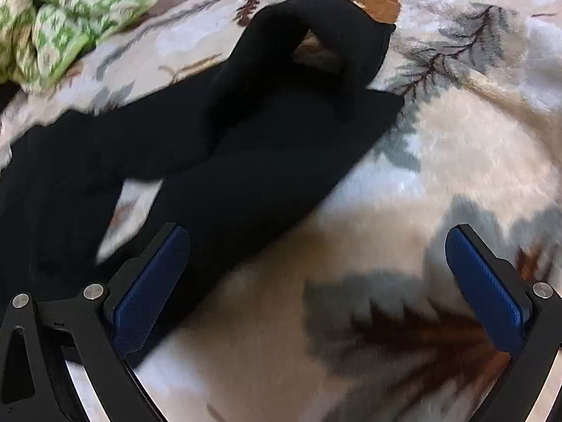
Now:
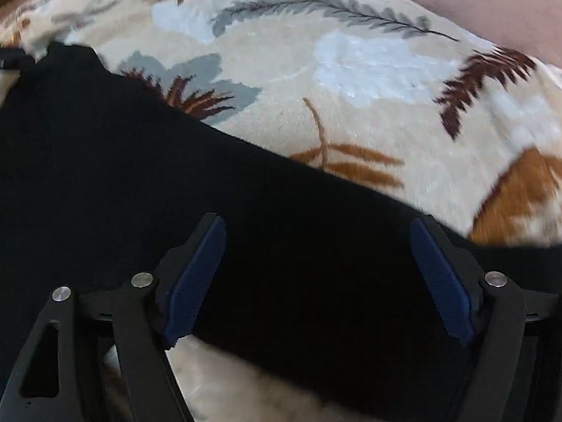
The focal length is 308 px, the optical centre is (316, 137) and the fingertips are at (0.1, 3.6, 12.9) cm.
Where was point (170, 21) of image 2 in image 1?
[70, 95]
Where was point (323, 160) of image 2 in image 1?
[176, 80]
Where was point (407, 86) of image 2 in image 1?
[213, 25]
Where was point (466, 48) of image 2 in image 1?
out of view
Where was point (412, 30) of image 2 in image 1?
[211, 3]
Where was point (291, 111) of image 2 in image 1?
[153, 76]
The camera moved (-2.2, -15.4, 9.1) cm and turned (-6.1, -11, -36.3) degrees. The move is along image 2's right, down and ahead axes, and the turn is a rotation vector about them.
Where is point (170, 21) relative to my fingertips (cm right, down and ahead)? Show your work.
Match in image 1: (70, 95)
Lens distortion: too large to triangulate
Depth ≈ 28.1 cm
Right of the camera ≈ -15.4 cm
Down from the camera ≈ -12.2 cm
Offset = (right, down, depth) - fingertips = (-15.4, -12.2, 28.1) - (0.1, 3.6, 12.9) = (-15.5, -15.8, 15.2) cm
Between the fingers? no
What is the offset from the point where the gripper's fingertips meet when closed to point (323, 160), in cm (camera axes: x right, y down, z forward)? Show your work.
Match in image 1: (176, 80)
Lens distortion: too large to triangulate
Depth ≈ 19.4 cm
Right of the camera = (x - centre x) · depth / focal length = (323 - 316) · 19.4 / 308 = 0.4 cm
Down from the camera = (y - centre y) · depth / focal length = (160 - 137) · 19.4 / 308 = 1.4 cm
Offset = (right, down, depth) - fingertips = (0.4, 1.4, 19.4) - (0.1, 3.6, 12.9) = (0.3, -2.2, 6.5) cm
Between the fingers? no
